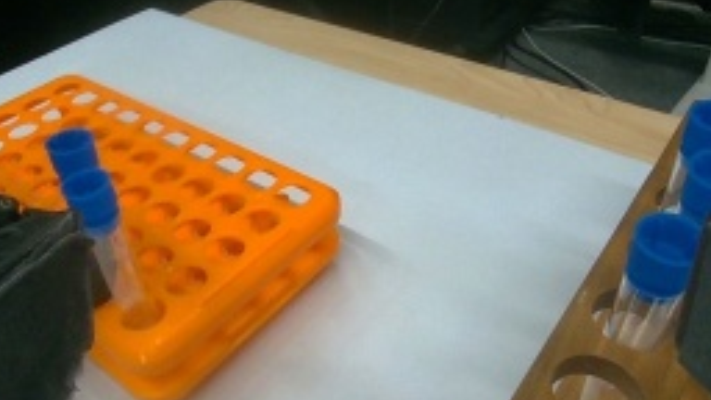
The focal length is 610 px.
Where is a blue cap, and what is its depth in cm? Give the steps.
Pixel: (662, 248)
Edge pixels: (653, 294), (671, 216)
Size in the image = sqrt((671 - 653)**2 + (294 - 216)**2) = 80 px
Real size ~ 2.0 cm
Depth = focal length * real size / size in the image = 610 * 2.0 / 80 = 15.2 cm
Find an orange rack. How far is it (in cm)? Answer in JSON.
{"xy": [229, 220], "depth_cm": 27.9}
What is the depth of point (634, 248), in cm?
14.6
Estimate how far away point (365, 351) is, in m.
0.275
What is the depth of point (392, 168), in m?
0.381
